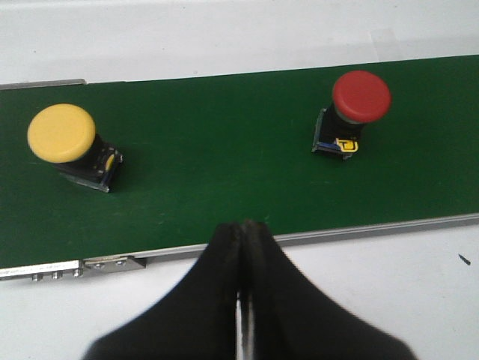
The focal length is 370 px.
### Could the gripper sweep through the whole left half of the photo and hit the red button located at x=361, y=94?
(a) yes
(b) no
(b)

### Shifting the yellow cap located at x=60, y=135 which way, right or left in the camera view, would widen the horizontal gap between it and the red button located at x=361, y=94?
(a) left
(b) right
(a)

